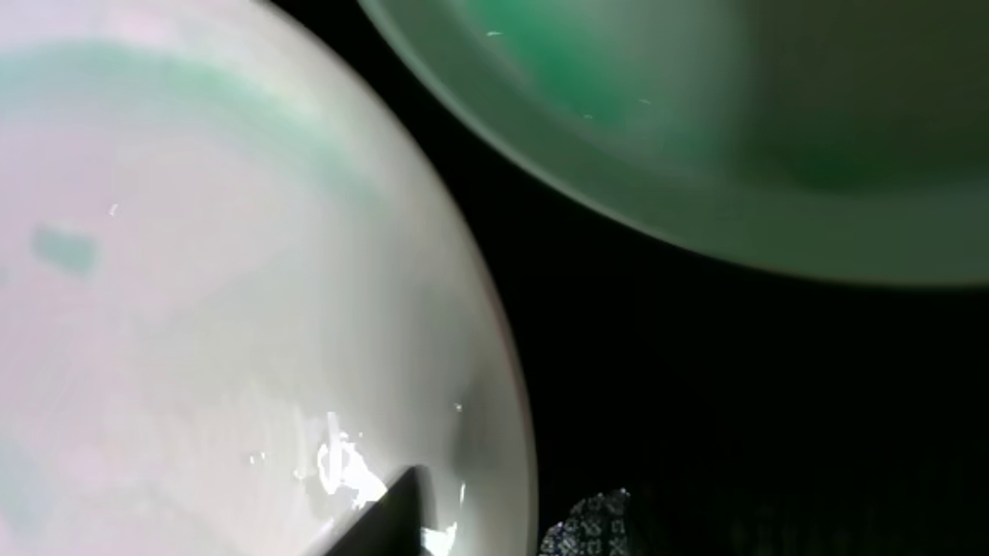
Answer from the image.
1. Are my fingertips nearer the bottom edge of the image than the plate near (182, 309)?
Yes
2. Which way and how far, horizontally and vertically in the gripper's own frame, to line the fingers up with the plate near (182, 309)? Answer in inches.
Left 3 in, up 1 in
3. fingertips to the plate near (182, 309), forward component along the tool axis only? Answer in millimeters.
29 mm
